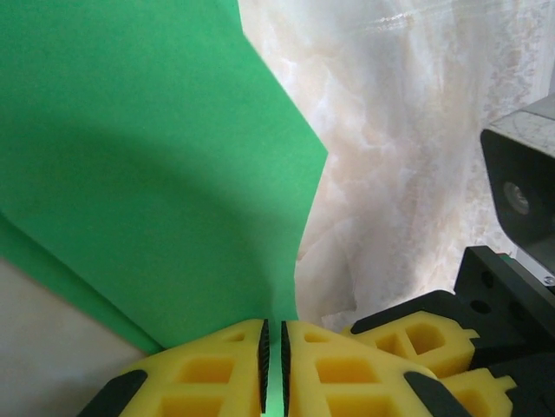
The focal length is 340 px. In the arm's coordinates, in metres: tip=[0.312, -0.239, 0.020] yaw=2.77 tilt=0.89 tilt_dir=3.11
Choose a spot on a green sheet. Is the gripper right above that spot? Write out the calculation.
Green sheet: at (160, 162)
Where the gripper would land: (269, 333)
Error right in the picture ~ -0.030 m
Error up in the picture ~ 0.049 m
Picture right, in the arm's axes = (cos(yaw), sin(yaw)) = (cos(2.77), sin(2.77)) = (-0.932, 0.363)
Picture up, in the arm's axes = (-sin(yaw), cos(yaw)) = (-0.363, -0.932)
Move = error right * picture right + error up * picture up = -0.030 * (-0.932, 0.363) + 0.049 * (-0.363, -0.932) = (0.010, -0.057) m
Goal = tip + move = (0.312, -0.239) + (0.010, -0.057) = (0.322, -0.296) m
Length of the move = sqrt(0.010**2 + (-0.057)**2) = 0.058 m
Lined up (within 0.02 m)? 0.058 >= 0.02, so no
